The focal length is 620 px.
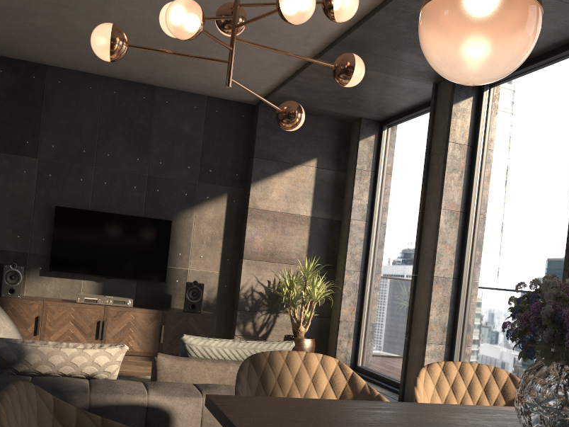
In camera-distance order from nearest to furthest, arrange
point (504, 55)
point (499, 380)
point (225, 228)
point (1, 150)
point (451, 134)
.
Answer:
point (504, 55)
point (499, 380)
point (451, 134)
point (1, 150)
point (225, 228)

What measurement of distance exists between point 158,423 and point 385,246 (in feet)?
16.8

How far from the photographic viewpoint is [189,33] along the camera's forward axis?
3102 millimetres

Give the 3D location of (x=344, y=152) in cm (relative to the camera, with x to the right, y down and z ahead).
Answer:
(73, -74, 779)

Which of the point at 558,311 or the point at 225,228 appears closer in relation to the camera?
the point at 558,311

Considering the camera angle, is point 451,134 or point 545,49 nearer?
point 545,49

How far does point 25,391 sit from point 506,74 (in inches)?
44.4

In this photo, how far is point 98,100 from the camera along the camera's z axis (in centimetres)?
708

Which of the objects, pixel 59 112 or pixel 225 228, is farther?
pixel 225 228

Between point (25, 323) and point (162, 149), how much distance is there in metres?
2.45

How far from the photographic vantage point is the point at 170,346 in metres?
6.65

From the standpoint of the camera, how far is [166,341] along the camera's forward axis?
6.63 meters

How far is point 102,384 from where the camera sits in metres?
2.32

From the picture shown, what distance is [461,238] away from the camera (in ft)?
18.5

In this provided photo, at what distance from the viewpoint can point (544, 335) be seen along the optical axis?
1.29 meters

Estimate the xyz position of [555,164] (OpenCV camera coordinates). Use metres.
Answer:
(2.03, -0.36, 4.77)

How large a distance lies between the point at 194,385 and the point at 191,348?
0.19 metres

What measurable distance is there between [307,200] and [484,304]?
2.87 m

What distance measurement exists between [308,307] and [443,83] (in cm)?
305

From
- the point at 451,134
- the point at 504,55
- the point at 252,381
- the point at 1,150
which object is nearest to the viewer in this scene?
the point at 504,55

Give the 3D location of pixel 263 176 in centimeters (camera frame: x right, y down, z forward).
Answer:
(-25, -43, 744)

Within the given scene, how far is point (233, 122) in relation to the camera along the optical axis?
7560mm

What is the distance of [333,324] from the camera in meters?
7.51
